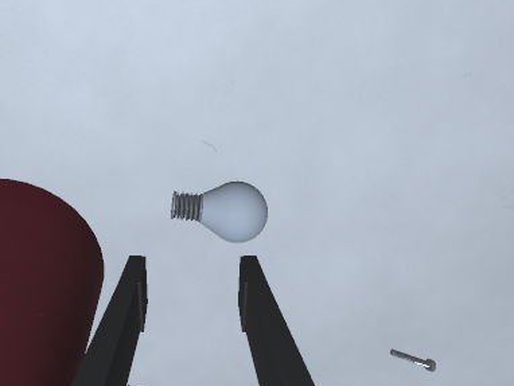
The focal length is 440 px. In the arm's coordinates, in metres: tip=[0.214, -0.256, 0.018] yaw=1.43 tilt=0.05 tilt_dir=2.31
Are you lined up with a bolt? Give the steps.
Bolt: at (427, 363)
Spot straight below the gripper: (191, 250)
Gap right in the picture: about 0.120 m
Gap up in the picture: about -0.067 m
Picture right, in the arm's axes = (cos(yaw), sin(yaw)) = (cos(1.43), sin(1.43)) = (0.140, 0.990)
Picture up, in the arm's axes = (-sin(yaw), cos(yaw)) = (-0.990, 0.140)
Move = gap right * picture right + gap up * picture up = 0.120 * (0.140, 0.990) + (-0.067) * (-0.990, 0.140) = (0.083, 0.109) m
Target = tip + move = (0.214, -0.256) + (0.083, 0.109) = (0.297, -0.147) m
Distance to move = sqrt(0.083^2 + 0.109^2) = 0.137 m
Lined up (within 0.02 m)? 0.137 >= 0.02, so no
